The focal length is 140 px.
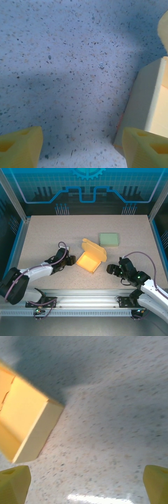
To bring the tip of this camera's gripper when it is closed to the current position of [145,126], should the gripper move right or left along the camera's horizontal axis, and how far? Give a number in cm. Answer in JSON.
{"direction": "right", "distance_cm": 5.5}

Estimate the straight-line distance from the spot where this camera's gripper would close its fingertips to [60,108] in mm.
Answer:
59

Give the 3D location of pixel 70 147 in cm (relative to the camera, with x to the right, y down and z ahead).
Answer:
(-1.4, 6.5, 13.9)

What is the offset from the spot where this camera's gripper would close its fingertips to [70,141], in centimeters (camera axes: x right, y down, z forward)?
(-1.3, 2.5, 4.7)

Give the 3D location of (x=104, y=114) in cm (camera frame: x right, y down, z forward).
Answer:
(2.3, 3.5, 15.7)

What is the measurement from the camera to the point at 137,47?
0.194 meters

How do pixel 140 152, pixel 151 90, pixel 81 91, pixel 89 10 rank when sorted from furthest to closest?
pixel 89 10 > pixel 81 91 > pixel 151 90 > pixel 140 152

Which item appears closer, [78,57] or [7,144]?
[7,144]

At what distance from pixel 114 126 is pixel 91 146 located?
0.113 feet

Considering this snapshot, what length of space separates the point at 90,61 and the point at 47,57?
5.1 cm

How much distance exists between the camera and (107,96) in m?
0.163

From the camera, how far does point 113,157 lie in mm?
147

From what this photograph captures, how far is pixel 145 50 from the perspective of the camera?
0.642 ft

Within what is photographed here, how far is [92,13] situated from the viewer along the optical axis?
0.623ft

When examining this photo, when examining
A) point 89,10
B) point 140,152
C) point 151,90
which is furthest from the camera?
point 89,10

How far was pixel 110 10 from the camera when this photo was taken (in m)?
0.200

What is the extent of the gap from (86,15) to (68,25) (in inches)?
1.24

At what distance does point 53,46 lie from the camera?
0.533ft

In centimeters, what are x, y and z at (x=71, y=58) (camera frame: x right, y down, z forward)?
(-1.5, -3.1, 16.4)

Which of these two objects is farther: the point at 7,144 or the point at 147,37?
the point at 147,37

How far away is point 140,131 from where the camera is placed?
0.082 meters

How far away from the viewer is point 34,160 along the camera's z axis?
0.080m

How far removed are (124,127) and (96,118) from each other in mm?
31

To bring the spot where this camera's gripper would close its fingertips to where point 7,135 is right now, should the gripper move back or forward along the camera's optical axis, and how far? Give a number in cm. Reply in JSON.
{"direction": "back", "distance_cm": 1.9}

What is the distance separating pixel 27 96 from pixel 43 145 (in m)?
0.052

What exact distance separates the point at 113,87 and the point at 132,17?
0.117 metres

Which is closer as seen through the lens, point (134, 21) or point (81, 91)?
point (81, 91)
